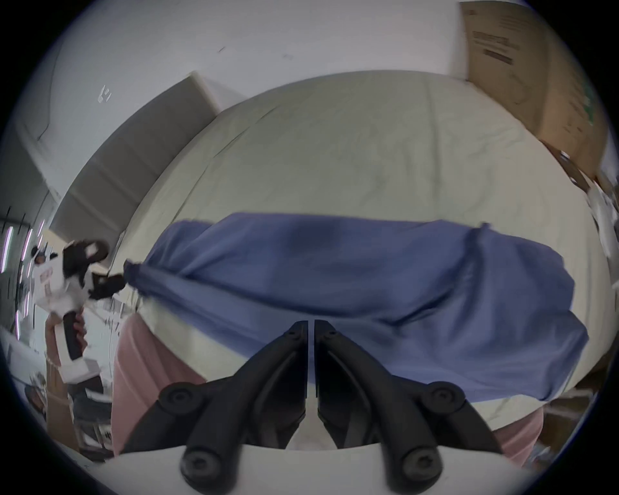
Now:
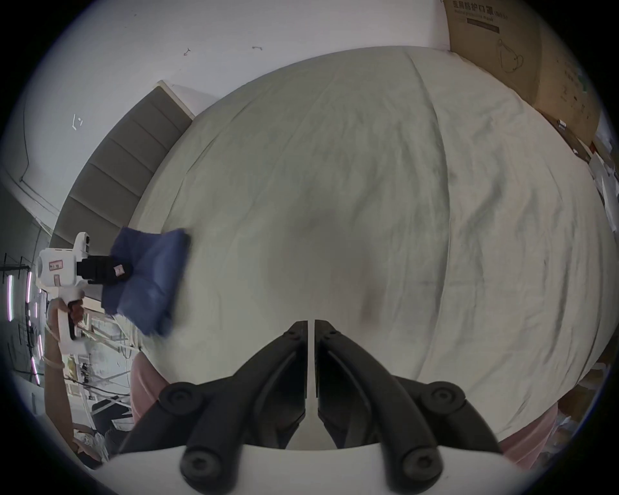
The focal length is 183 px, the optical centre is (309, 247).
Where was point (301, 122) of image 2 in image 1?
[322, 130]
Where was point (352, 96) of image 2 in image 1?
[370, 112]
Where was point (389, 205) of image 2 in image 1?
[388, 202]
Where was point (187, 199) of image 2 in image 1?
[209, 183]
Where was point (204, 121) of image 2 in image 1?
[231, 116]
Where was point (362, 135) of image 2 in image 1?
[373, 146]
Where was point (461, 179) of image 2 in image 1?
[453, 188]
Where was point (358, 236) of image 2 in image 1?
[360, 223]
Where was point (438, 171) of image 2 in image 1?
[433, 180]
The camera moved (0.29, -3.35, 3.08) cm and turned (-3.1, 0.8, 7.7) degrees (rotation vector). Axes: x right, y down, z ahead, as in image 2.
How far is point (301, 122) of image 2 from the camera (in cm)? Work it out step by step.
Same point in image 1: (322, 130)
Lens distortion: too large to triangulate
Estimated depth ≈ 26.9 cm
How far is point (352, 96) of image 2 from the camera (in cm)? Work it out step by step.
Same point in image 1: (370, 112)
Lens distortion: too large to triangulate
Estimated depth ≈ 26.1 cm
